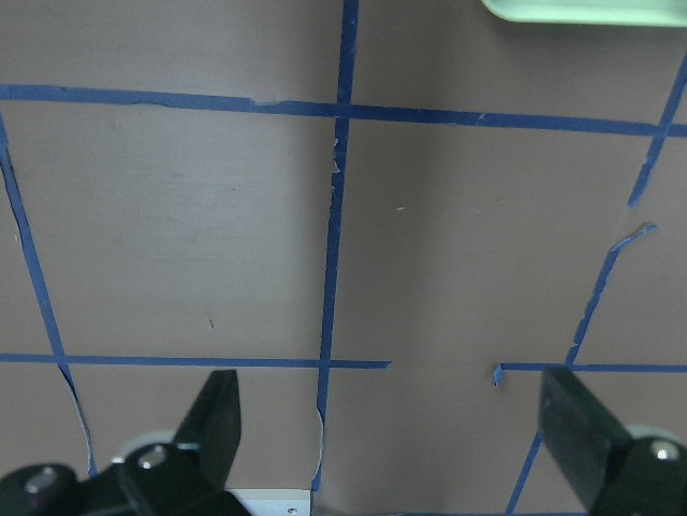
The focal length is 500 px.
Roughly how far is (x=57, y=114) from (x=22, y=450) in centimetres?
36.4

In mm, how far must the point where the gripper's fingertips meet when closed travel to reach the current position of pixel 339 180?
238

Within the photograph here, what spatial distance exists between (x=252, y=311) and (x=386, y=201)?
15.0 cm

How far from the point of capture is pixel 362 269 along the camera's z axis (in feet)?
1.372

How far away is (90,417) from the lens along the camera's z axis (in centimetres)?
48.7

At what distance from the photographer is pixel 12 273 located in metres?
0.398

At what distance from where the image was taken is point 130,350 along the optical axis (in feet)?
1.462

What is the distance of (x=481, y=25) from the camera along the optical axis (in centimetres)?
32.8

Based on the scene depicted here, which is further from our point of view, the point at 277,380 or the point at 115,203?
the point at 277,380

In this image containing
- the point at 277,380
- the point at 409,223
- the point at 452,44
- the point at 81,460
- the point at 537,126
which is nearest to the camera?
the point at 452,44

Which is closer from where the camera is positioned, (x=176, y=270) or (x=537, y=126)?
(x=537, y=126)

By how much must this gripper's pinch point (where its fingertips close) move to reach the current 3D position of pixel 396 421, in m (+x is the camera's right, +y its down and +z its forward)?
(0.034, 0.131, 0.357)

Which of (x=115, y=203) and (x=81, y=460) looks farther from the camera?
(x=81, y=460)

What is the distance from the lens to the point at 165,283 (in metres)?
0.411

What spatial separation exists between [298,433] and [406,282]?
0.209m

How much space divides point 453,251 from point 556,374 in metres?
0.283

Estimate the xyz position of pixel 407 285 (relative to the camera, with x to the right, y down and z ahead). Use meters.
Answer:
(0.047, 0.025, 0.429)

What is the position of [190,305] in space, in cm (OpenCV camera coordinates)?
(-13.6, 4.1, 42.3)

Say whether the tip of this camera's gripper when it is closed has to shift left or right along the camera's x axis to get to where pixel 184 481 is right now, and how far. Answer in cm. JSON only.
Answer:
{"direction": "left", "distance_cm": 4.2}

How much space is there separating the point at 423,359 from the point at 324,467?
179 mm

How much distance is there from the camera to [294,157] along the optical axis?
0.365 meters

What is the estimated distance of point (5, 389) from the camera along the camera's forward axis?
1.514 ft

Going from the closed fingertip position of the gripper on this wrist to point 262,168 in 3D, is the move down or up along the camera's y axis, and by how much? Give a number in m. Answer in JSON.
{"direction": "up", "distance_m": 0.103}

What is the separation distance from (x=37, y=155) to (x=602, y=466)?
386 millimetres

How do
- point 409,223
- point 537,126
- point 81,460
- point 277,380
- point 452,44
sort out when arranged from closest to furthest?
point 452,44 < point 537,126 < point 409,223 < point 277,380 < point 81,460

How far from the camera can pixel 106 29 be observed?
0.315 meters

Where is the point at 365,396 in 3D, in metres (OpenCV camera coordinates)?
(0.013, 0.137, 0.495)
